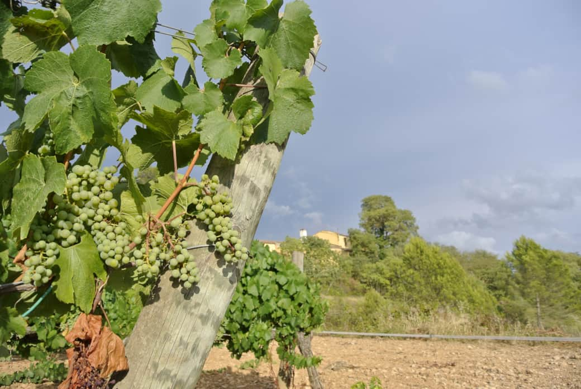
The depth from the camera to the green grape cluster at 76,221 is 71.5 cm.
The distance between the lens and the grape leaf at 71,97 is 69.8 cm.
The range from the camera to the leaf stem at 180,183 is 76.4 cm.
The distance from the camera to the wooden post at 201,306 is 73.2 cm.
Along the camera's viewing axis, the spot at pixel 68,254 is 71.5 cm out.
